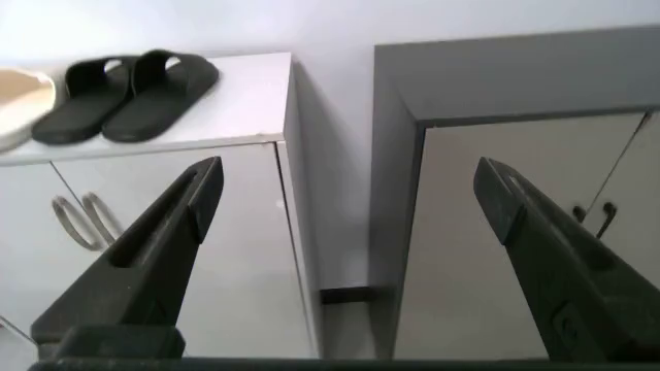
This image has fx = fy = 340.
please estimate depth for the point at (129, 213)
I need it in cm. Answer in a sentence. It's about 39.9 cm away.
the depth at the point at (404, 348) in cm? Tell me briefly. Somewhere near 68.3 cm.
How far is the point at (149, 74) from me, looking through this camera in cm? Tell me briefly. Estimated at 45.3 cm.
How far does the point at (404, 348) sit from the point at (149, 74) in cm? Tell me briefly. ~66.8 cm
